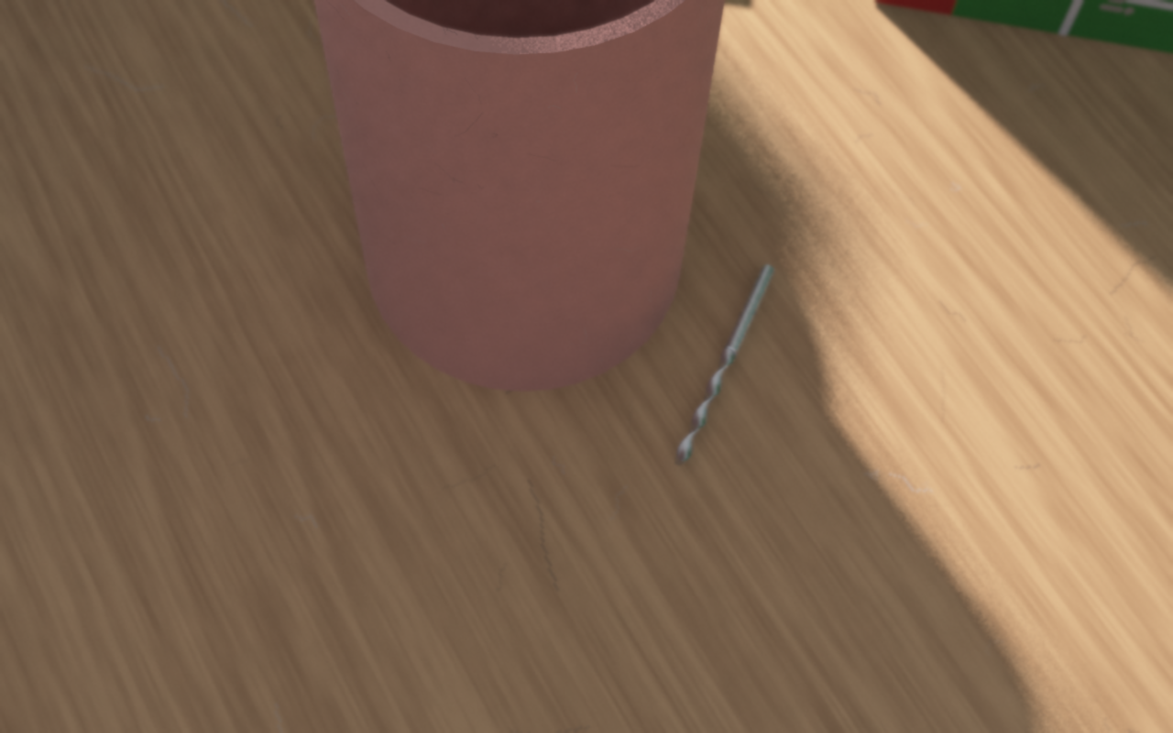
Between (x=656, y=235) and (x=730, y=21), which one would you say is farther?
(x=730, y=21)

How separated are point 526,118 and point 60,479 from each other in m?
0.13

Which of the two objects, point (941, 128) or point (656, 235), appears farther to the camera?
point (941, 128)

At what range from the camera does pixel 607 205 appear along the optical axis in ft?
0.80

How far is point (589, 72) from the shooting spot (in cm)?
21.0

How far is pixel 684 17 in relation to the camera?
8.39 inches

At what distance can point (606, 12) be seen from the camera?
283mm

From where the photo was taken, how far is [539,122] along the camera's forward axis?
218 mm

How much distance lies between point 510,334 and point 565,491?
0.03 meters

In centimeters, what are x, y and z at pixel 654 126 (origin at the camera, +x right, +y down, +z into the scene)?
(1.1, -3.8, 23.1)

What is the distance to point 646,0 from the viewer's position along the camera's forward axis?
27.2 centimetres

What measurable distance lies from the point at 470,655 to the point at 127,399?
8.8cm

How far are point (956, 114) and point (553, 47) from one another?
15.6 centimetres

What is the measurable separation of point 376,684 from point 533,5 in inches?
5.30

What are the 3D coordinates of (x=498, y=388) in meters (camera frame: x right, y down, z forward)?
(-0.018, 0.005, 0.294)

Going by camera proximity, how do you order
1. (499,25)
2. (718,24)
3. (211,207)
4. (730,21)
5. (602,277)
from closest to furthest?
1. (718,24)
2. (602,277)
3. (499,25)
4. (211,207)
5. (730,21)

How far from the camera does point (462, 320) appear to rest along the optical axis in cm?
27.3

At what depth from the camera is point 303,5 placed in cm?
34.1

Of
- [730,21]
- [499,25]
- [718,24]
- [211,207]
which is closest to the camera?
[718,24]

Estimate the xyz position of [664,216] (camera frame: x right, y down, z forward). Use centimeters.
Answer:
(1.4, -2.7, 26.1)

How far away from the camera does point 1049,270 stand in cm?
31.2

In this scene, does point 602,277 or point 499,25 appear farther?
point 499,25
